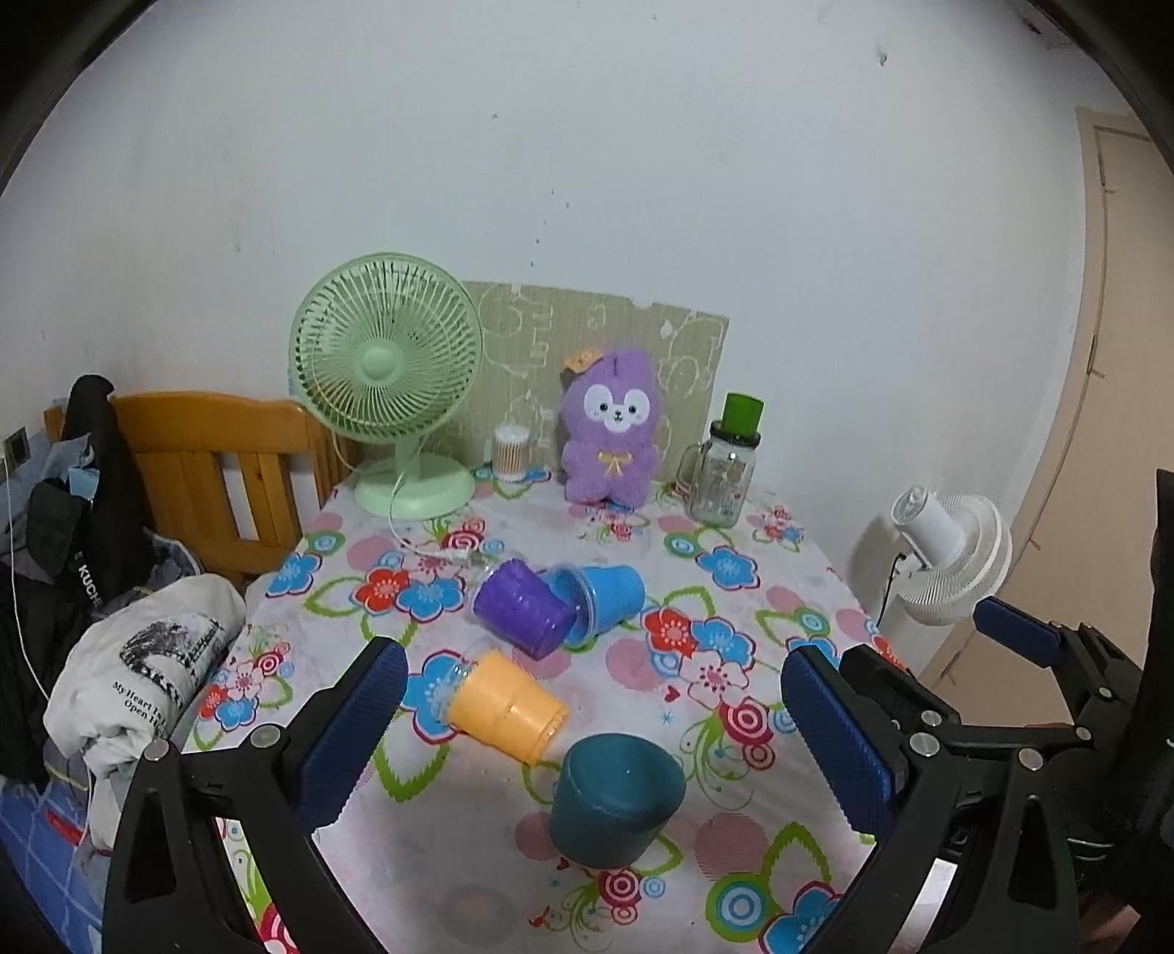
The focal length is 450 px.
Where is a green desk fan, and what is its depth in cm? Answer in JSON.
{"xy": [385, 339], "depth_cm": 38.9}
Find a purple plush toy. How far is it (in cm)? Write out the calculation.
Position in the image: (613, 402)
Edges: (610, 354), (610, 499)
Apparent size = 499 - 354 = 145 px
Actual size ~ 20.7 cm
Distance = focal length * actual size / apparent size = 450 * 20.7 / 145 = 64.2 cm
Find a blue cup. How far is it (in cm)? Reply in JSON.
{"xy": [621, 787], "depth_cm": 18.7}
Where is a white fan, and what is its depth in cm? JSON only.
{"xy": [960, 538], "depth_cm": 65.3}
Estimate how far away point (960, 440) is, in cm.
77.3
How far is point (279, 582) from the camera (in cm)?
40.0
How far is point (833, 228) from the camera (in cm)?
54.8
